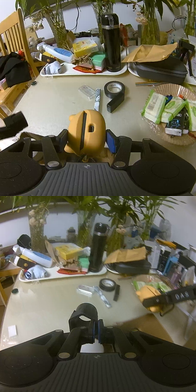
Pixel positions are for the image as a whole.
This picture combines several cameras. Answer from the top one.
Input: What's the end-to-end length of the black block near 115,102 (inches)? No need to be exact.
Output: ~3 in
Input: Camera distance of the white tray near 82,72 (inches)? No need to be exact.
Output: ~19 in
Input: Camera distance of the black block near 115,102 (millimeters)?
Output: ~316 mm
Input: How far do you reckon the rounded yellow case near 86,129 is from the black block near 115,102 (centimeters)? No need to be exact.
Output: ~21 cm
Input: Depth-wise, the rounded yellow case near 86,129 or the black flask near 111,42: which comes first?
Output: The rounded yellow case
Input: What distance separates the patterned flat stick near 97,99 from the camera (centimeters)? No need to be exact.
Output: ~36 cm
